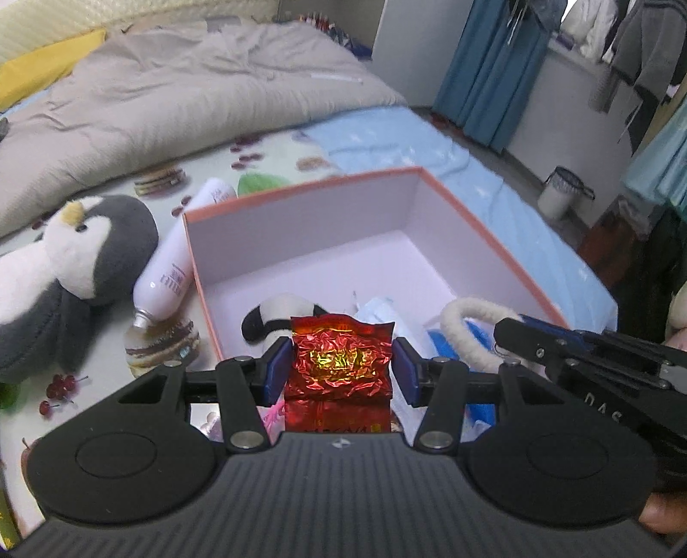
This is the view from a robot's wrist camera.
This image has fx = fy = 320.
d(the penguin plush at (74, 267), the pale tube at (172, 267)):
11.8 centimetres
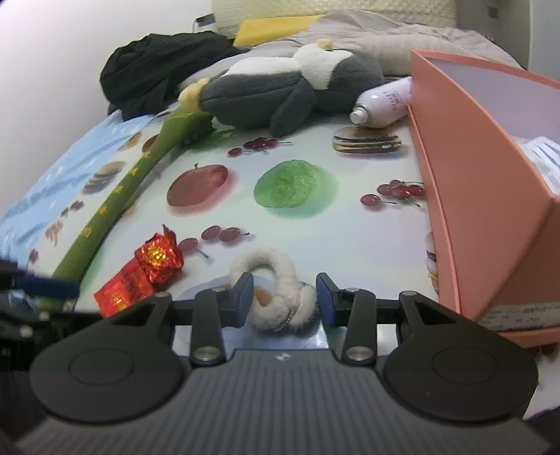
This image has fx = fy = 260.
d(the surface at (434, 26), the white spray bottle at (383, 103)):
174.9 centimetres
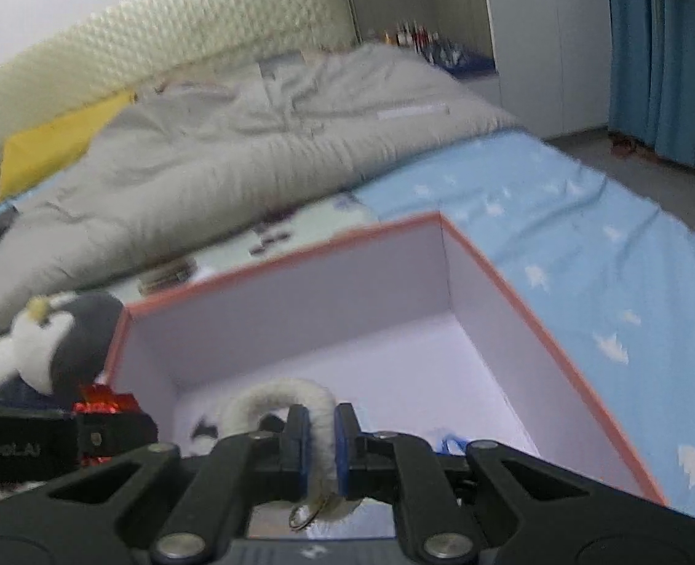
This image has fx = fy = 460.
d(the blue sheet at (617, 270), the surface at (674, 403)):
19.2 centimetres
